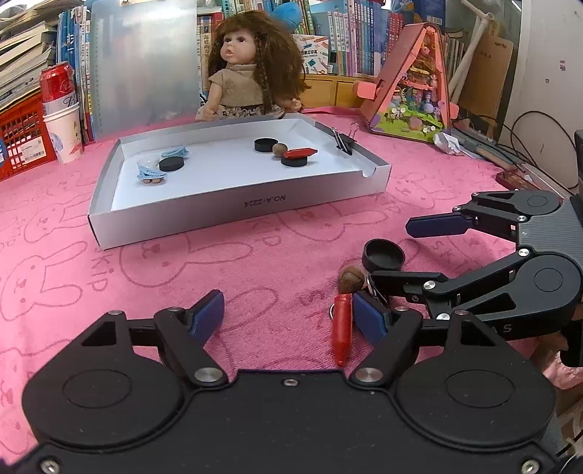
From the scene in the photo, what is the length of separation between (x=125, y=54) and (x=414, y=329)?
598mm

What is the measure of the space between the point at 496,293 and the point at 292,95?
46.2cm

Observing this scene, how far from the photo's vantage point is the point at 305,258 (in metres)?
0.207

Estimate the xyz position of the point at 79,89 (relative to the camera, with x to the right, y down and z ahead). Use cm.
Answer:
(-40.5, -27.7, 34.4)

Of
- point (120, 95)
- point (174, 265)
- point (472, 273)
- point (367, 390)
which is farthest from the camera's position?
point (120, 95)

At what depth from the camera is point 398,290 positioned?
16.1 cm

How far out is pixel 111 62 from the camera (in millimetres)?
359

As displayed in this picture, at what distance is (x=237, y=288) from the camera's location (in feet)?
0.592

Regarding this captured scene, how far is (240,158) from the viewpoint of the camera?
1.131ft

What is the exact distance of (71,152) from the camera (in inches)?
13.92

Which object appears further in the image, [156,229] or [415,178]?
[415,178]

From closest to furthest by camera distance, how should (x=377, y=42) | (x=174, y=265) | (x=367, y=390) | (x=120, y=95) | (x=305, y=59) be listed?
(x=367, y=390) < (x=174, y=265) < (x=120, y=95) < (x=305, y=59) < (x=377, y=42)

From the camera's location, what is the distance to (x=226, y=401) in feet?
0.167

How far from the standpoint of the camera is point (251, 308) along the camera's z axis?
16.8 cm

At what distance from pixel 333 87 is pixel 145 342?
653 mm

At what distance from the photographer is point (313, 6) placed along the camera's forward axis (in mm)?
543

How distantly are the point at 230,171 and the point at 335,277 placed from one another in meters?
0.190

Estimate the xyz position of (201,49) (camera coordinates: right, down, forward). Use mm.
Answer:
(-176, -367, 424)

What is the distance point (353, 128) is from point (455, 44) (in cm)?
53.3

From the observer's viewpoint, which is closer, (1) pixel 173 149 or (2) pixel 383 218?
(2) pixel 383 218

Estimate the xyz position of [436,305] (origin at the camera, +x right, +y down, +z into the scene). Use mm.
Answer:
(80, 38, 133)

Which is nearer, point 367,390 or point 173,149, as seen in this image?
point 367,390

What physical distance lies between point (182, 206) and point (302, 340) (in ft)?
0.439
